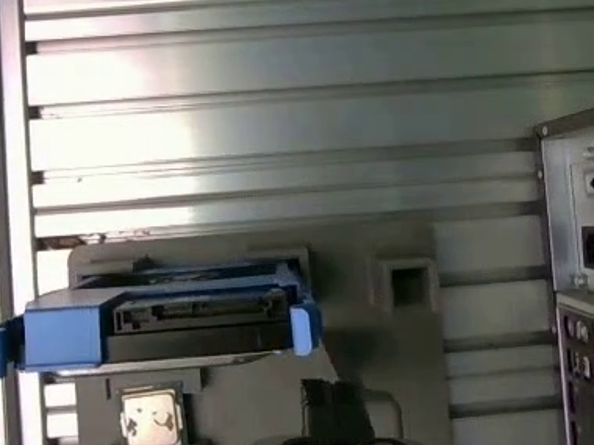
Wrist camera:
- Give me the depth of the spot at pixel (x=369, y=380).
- 37.1 centimetres
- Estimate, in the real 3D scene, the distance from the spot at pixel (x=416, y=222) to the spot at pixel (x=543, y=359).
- 11.5 centimetres
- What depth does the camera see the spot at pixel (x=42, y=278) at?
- 37.0 centimetres
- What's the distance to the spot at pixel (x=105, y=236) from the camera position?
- 37.3 centimetres
